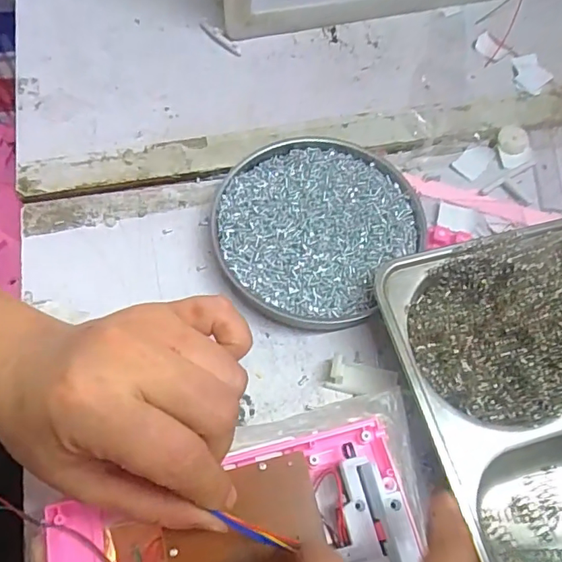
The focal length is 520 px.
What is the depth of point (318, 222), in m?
0.331
